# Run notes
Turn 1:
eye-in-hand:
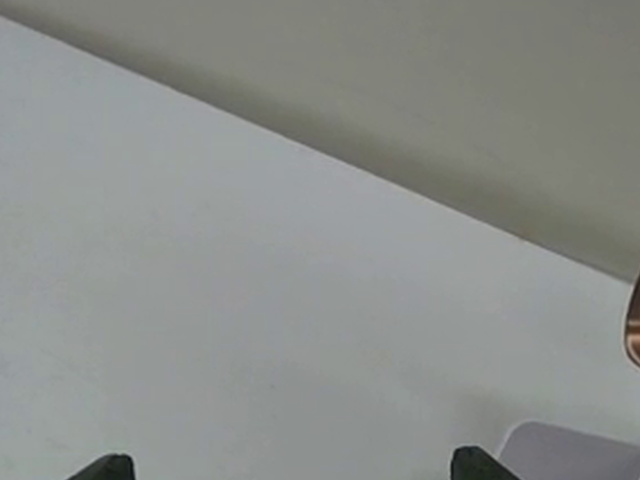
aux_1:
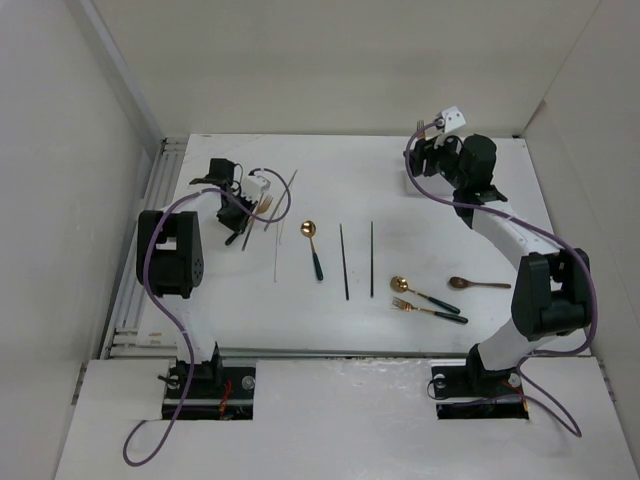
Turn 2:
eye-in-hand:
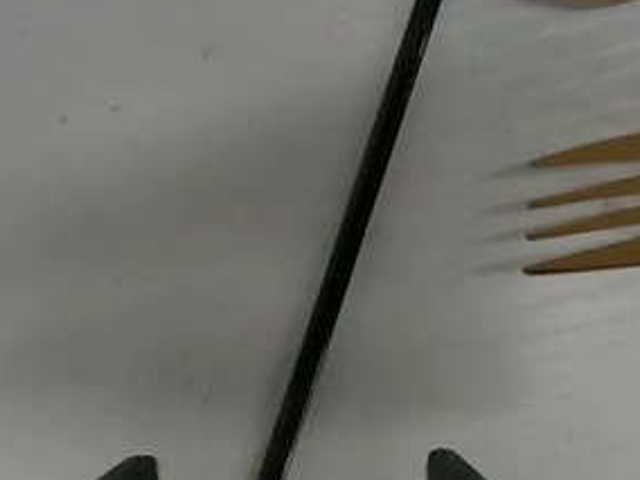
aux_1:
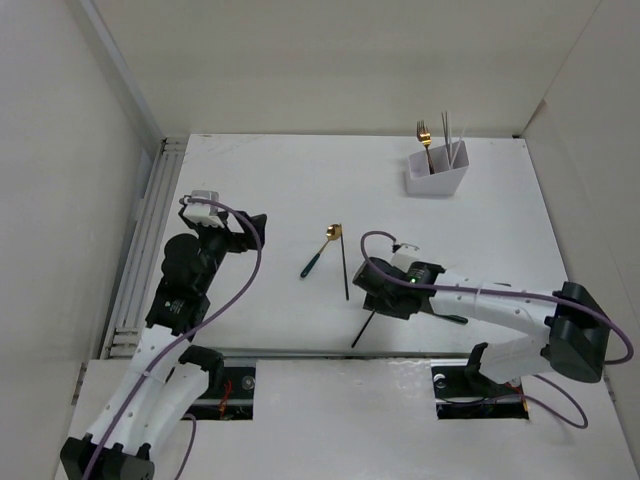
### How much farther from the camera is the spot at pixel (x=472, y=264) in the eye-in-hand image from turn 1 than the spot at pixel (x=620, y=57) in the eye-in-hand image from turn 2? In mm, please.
314 millimetres

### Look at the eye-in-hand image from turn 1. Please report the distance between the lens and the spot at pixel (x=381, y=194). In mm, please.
493 millimetres

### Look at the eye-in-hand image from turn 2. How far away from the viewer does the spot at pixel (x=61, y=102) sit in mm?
162 millimetres

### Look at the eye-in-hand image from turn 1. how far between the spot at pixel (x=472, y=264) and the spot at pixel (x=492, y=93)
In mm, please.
86 millimetres

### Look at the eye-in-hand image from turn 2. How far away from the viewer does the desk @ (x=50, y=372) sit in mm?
179 millimetres

